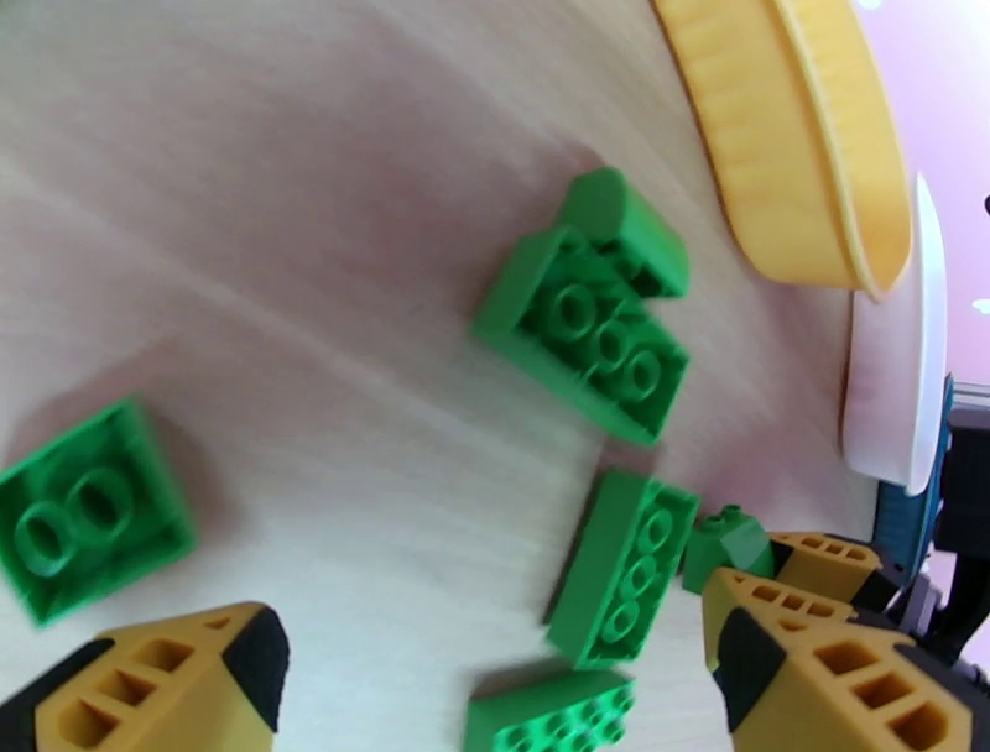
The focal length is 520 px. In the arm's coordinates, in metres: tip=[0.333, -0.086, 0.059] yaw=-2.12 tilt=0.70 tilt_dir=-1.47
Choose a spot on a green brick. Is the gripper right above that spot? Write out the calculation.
Green brick: pixel (620, 575)
Where the gripper would land: (399, 556)
Error right in the picture: about 0.065 m
Error up in the picture: about -0.016 m
Picture right, in the arm's axes = (cos(yaw), sin(yaw)) = (cos(-2.12), sin(-2.12)) = (-0.522, -0.853)
Picture up, in the arm's axes = (-sin(yaw), cos(yaw)) = (0.853, -0.522)
Move = error right * picture right + error up * picture up = 0.065 * (-0.522, -0.853) + (-0.016) * (0.853, -0.522) = (-0.048, -0.047) m
Goal = tip + move = (0.333, -0.086) + (-0.048, -0.047) = (0.285, -0.133) m
Length of the move = sqrt((-0.048)^2 + (-0.047)^2) = 0.067 m
Lined up (within 0.02 m)? 0.067 >= 0.02, so no
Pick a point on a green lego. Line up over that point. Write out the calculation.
Green lego: pixel (94, 515)
Where the gripper would land: (399, 556)
Error right in the picture: about -0.075 m
Error up in the picture: about 0.025 m
Picture right, in the arm's axes = (cos(yaw), sin(yaw)) = (cos(-2.12), sin(-2.12)) = (-0.522, -0.853)
Picture up, in the arm's axes = (-sin(yaw), cos(yaw)) = (0.853, -0.522)
Move = error right * picture right + error up * picture up = -0.075 * (-0.522, -0.853) + 0.025 * (0.853, -0.522) = (0.060, 0.051) m
Goal = tip + move = (0.333, -0.086) + (0.060, 0.051) = (0.393, -0.035) m
Length of the move = sqrt(0.060^2 + 0.051^2) = 0.079 m
Lined up before the move (within 0.02 m)? 0.079 >= 0.02, so no
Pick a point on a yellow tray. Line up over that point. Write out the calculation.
Yellow tray: pixel (781, 79)
Where the gripper would land: (399, 556)
Error right in the picture: about 0.113 m
Error up in the picture: about 0.153 m
Picture right, in the arm's axes = (cos(yaw), sin(yaw)) = (cos(-2.12), sin(-2.12)) = (-0.522, -0.853)
Picture up, in the arm's axes = (-sin(yaw), cos(yaw)) = (0.853, -0.522)
Move = error right * picture right + error up * picture up = 0.113 * (-0.522, -0.853) + 0.153 * (0.853, -0.522) = (0.072, -0.176) m
Goal = tip + move = (0.333, -0.086) + (0.072, -0.176) = (0.405, -0.262) m
Length of the move = sqrt(0.072^2 + (-0.176)^2) = 0.190 m
Lined up before the move (within 0.02 m)? 0.190 >= 0.02, so no
